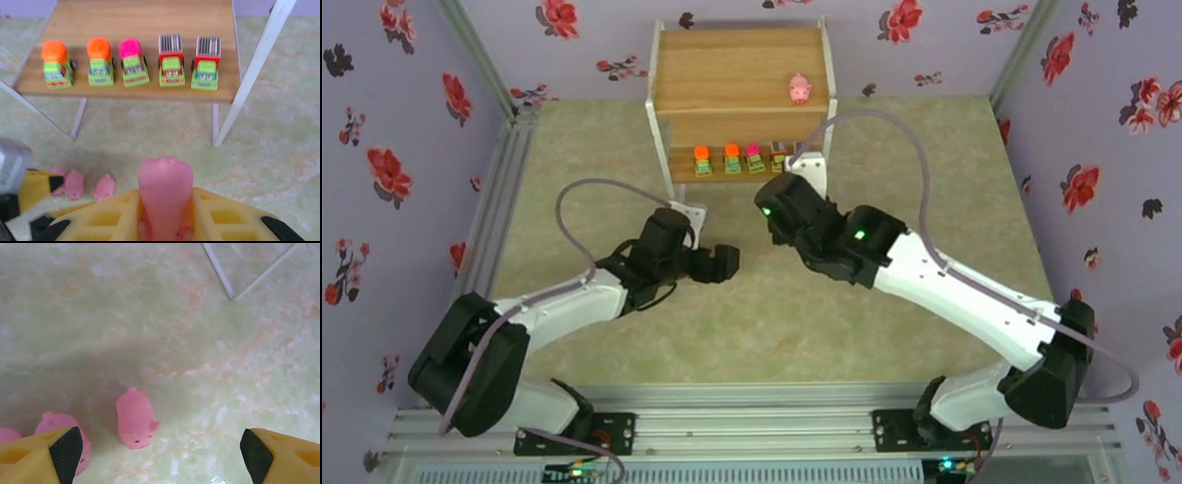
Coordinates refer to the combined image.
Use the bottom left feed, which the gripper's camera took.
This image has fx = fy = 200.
Q: How much distance separates the camera from the table located at [210, 343]?
A: 503 millimetres B: 2320 millimetres C: 235 millimetres D: 1081 millimetres
A: C
Q: Depth reading at the spot at pixel [47, 284]?
A: 297 millimetres B: 190 millimetres C: 121 millimetres D: 465 millimetres
A: B
Q: What distance is the spot at pixel [66, 367] from the camera at?
A: 172 millimetres B: 40 millimetres C: 106 millimetres D: 65 millimetres
A: A
Q: Which has the larger depth value, the spot at pixel [11, 289] or the spot at pixel [279, 421]?
A: the spot at pixel [11, 289] B: the spot at pixel [279, 421]
A: B
Q: The spot at pixel [269, 320] farther than the spot at pixel [42, 475] by?
A: 56 millimetres B: 111 millimetres C: 222 millimetres
A: C
Q: the camera and the spot at pixel [141, 273] less than 100 millimetres apart?
A: No B: Yes
A: A
